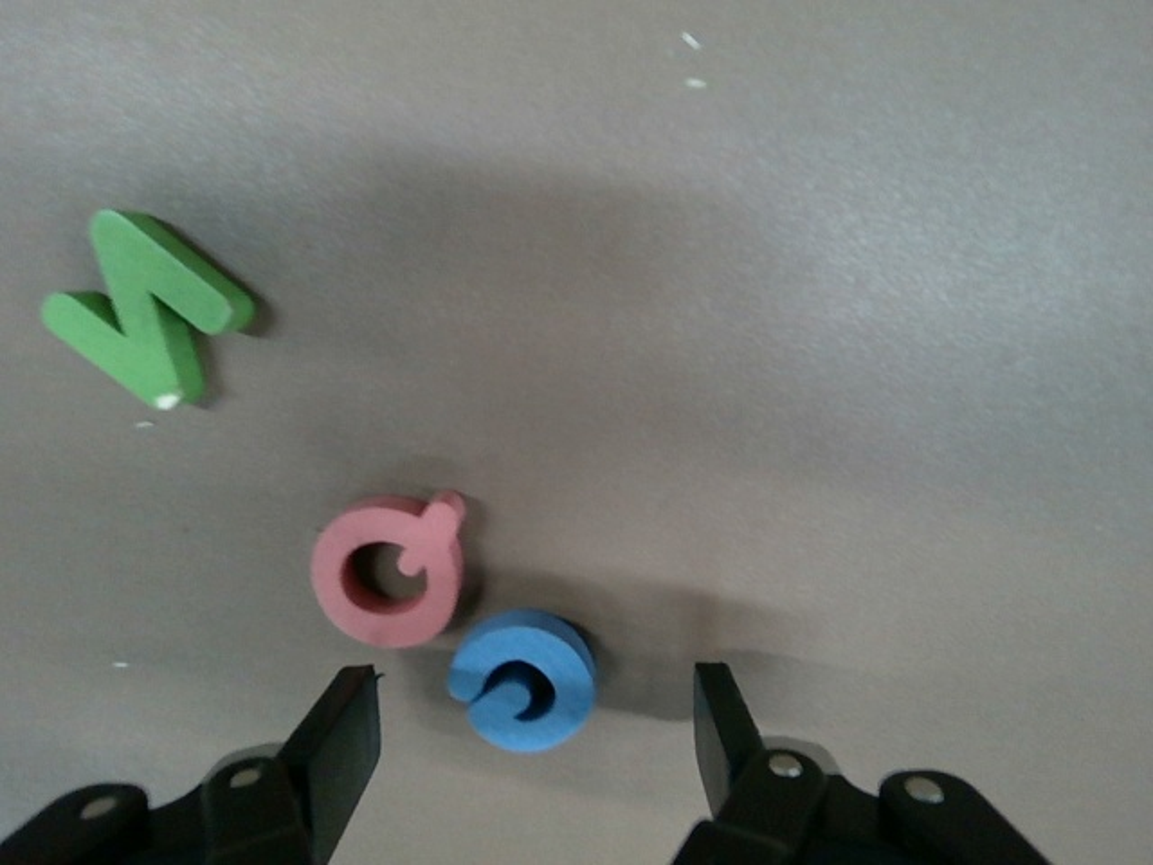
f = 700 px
In a mirror-image copy of this photo, is the blue round letter at (523, 674) to the left or right of the green zigzag letter at (141, 328)? Answer: Left.
Which direction would be a mistaken instruction for sliding from the blue round letter at (523, 674) over to the green zigzag letter at (141, 328) in this image, right or left? Answer: Right.
